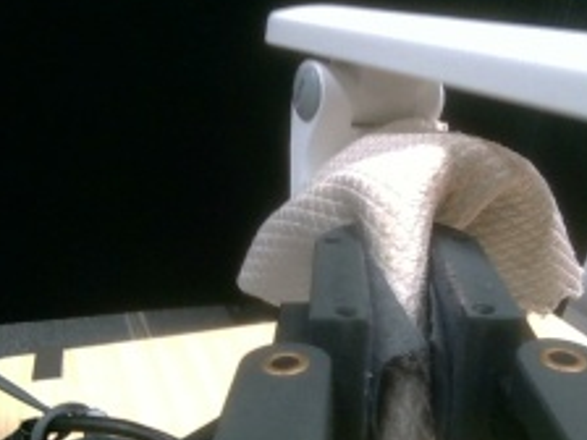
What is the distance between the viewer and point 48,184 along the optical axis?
837 millimetres

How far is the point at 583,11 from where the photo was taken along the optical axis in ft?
3.810

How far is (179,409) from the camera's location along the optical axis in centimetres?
44.1

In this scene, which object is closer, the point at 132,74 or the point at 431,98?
the point at 431,98

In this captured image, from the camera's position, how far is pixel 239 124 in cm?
91.1

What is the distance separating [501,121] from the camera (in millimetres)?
1218

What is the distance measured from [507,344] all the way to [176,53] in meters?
0.833

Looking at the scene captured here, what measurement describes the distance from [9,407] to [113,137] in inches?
19.71

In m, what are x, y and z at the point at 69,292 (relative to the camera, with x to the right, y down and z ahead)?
(-0.344, 0.112, 0.905)

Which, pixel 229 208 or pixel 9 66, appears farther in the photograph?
pixel 229 208

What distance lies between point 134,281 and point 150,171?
7.29 inches

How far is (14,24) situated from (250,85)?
322 millimetres

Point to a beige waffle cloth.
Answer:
(415, 200)

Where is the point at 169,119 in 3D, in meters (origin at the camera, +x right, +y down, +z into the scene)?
(-0.182, -0.149, 0.867)

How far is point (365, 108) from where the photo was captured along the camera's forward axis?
0.140 metres

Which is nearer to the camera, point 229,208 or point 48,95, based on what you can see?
point 48,95

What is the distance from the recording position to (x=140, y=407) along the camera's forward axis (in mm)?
439

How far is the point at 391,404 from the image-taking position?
8.0 centimetres
